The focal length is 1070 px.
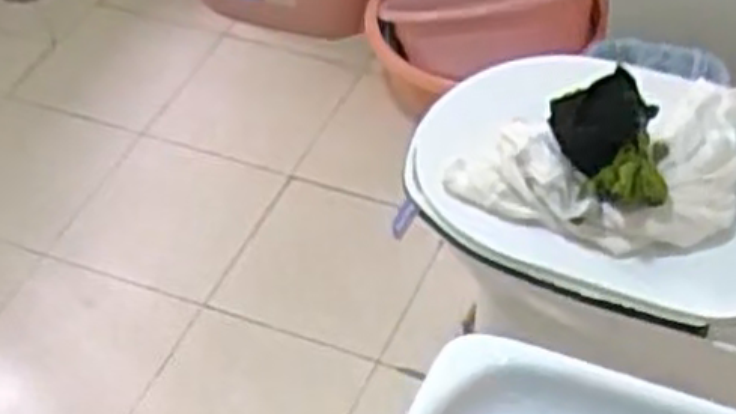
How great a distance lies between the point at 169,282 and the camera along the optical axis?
1.802 meters

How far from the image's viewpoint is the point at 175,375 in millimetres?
1650

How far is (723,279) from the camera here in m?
1.143

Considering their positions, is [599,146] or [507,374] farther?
[599,146]

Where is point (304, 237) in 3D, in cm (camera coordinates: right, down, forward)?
(-10.6, 5.3, 182.0)

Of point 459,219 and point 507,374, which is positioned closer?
point 507,374

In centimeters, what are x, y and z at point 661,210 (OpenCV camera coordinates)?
(31.3, 0.3, 112.3)

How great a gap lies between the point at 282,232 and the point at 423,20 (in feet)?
1.412

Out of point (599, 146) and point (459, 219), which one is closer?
point (599, 146)

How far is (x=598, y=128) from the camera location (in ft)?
3.668

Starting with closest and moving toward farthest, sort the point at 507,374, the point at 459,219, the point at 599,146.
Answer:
the point at 507,374 < the point at 599,146 < the point at 459,219

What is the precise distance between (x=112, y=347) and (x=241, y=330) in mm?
243

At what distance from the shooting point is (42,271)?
1858 mm

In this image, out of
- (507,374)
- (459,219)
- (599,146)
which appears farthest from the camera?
(459,219)

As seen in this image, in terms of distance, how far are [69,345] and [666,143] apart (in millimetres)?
1076

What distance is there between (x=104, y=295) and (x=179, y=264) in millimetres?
134

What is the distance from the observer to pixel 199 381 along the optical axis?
164.6 cm

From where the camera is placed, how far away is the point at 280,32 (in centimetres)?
223.4

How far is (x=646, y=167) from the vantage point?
1.131 m

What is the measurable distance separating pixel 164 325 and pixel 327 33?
74.2 cm

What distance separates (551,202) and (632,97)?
152 mm

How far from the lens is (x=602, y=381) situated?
68.5cm

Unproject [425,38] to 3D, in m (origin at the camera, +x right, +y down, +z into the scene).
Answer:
(0.098, -0.280, 1.819)
